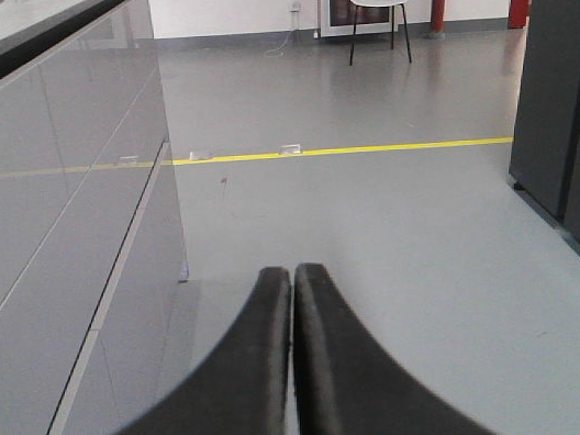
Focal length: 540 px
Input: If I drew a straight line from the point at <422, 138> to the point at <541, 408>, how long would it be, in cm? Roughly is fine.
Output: About 162 centimetres apart.
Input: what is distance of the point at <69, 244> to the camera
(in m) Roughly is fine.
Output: I'd estimate 0.72 metres.
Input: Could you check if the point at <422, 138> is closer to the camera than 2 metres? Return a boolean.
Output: False
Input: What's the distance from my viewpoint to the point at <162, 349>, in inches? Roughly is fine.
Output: It's roughly 49 inches from the lens.
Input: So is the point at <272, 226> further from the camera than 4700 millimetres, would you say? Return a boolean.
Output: False
